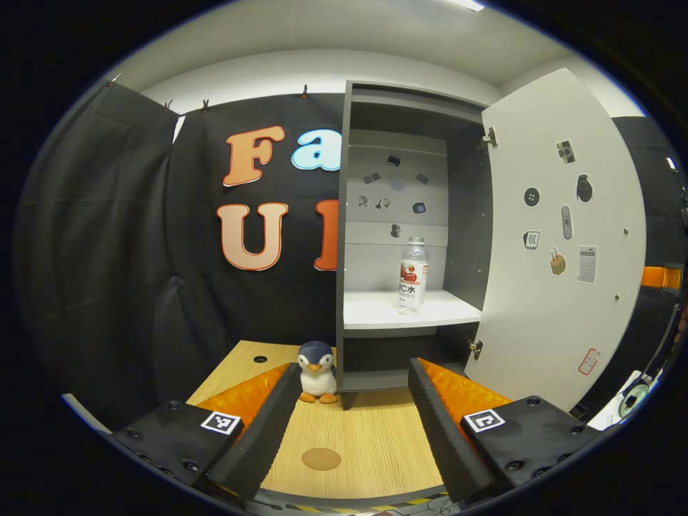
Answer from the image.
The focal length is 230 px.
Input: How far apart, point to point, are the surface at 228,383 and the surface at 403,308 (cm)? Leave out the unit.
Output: 65
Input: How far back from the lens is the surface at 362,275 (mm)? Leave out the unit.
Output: 749
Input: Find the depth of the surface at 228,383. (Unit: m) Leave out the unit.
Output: 0.60
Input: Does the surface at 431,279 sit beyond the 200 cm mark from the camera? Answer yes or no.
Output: no
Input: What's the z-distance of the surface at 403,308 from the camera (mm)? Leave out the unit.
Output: 535
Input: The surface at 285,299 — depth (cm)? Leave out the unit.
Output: 93
